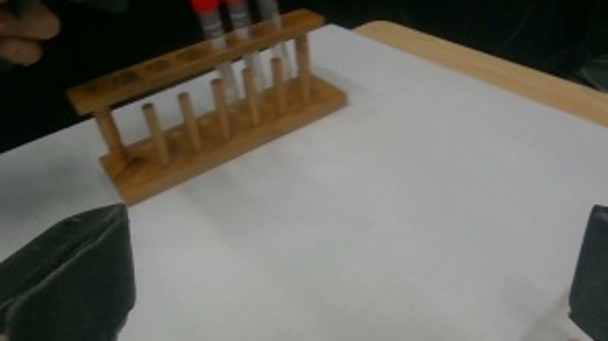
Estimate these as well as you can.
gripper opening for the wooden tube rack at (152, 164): 105 mm
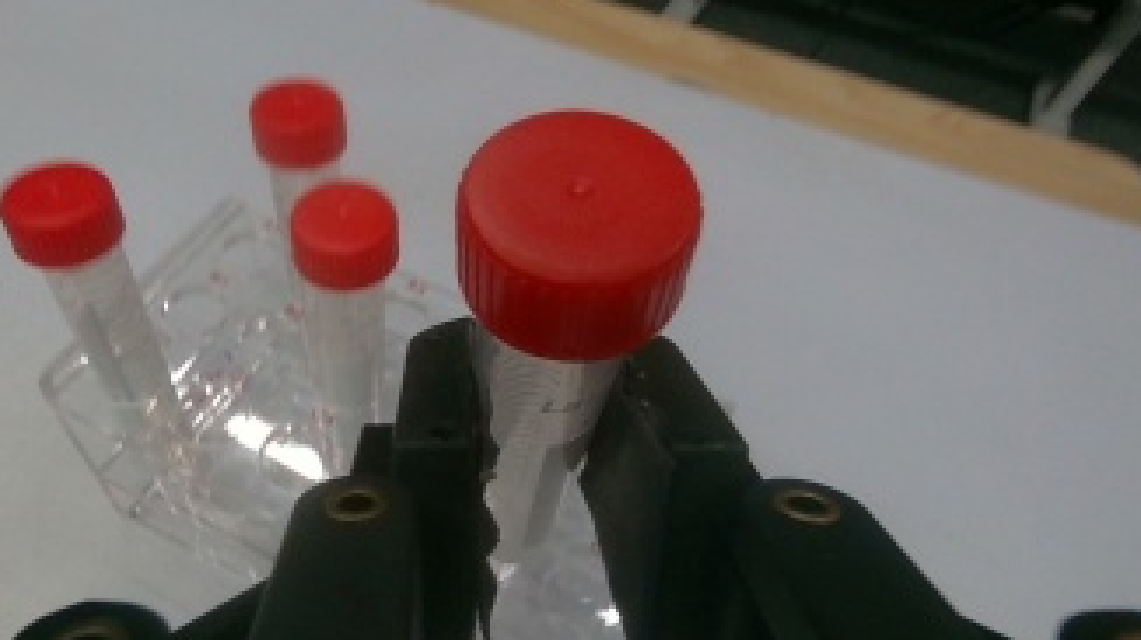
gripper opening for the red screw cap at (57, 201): 19 mm
